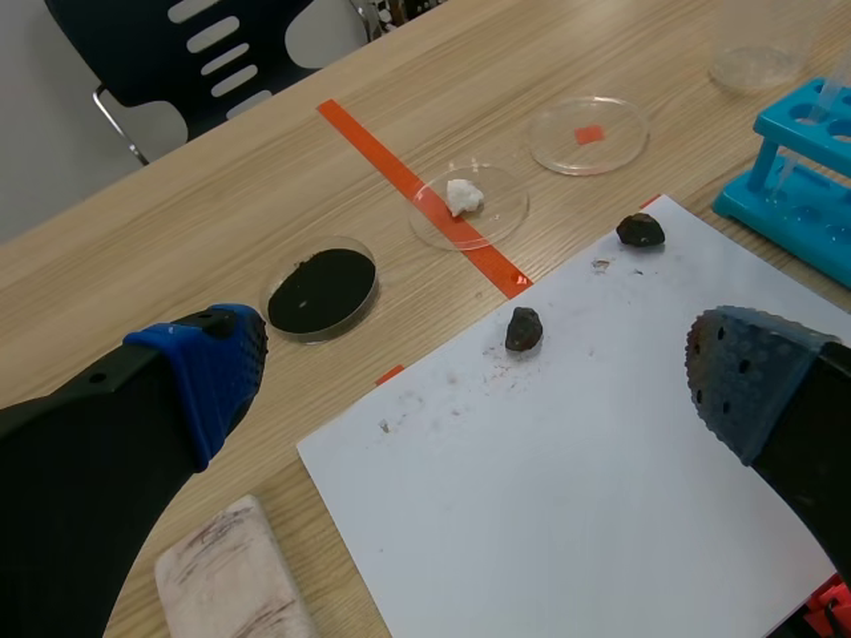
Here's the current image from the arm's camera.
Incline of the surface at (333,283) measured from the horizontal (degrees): 2 degrees
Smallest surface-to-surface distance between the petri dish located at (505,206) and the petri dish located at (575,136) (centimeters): 2.5 centimeters
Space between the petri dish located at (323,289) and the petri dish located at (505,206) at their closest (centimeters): 3.9 centimeters
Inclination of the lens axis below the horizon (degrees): 53 degrees
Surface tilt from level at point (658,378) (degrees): 0 degrees
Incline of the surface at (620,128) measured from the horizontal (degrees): 1 degree
